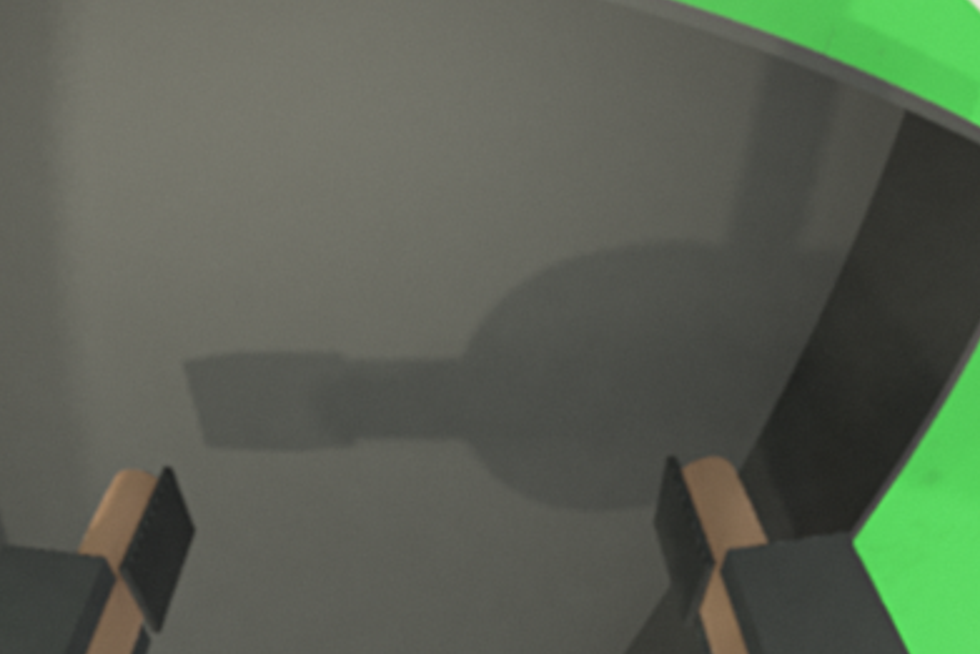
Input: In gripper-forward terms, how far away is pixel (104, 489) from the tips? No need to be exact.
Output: About 3 cm
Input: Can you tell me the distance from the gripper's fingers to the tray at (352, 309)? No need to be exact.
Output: About 4 cm
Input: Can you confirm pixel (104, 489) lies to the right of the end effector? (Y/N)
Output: N
